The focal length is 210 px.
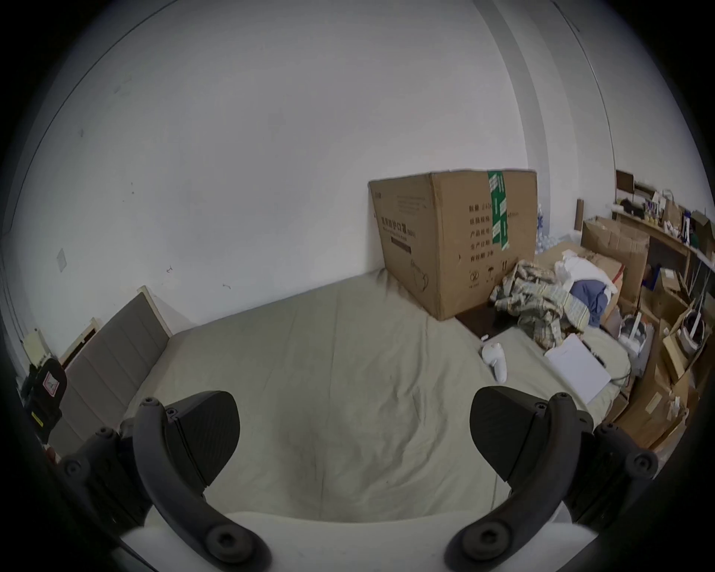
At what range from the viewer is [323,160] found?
0.939 metres

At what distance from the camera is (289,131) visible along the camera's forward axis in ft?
2.732

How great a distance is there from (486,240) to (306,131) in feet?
3.135

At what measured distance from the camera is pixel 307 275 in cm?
117.0

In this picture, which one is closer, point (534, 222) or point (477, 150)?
point (534, 222)

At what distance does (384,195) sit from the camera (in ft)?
2.974

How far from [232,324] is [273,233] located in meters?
0.541

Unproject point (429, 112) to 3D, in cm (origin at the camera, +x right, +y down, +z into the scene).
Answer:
(41.6, -101.1, 91.2)

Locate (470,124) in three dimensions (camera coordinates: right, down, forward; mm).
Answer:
(727, -1050, 974)

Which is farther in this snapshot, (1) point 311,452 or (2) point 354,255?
(2) point 354,255

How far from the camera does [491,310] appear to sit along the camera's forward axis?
69.9 centimetres

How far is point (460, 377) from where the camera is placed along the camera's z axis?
0.493 meters

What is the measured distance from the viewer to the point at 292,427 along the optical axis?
17.93 inches

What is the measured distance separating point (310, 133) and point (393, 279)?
0.870 metres

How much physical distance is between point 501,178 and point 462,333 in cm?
54.4

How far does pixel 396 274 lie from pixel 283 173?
2.541ft

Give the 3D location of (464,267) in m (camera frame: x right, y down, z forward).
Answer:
(0.359, -0.063, 0.650)

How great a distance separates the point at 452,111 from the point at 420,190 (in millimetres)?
936

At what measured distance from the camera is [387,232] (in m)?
1.023

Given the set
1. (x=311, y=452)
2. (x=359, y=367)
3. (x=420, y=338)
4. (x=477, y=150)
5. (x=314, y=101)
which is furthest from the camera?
(x=477, y=150)

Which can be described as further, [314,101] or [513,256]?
[314,101]

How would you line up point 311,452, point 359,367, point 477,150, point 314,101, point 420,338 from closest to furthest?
point 311,452, point 359,367, point 420,338, point 314,101, point 477,150

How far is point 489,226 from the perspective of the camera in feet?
1.987
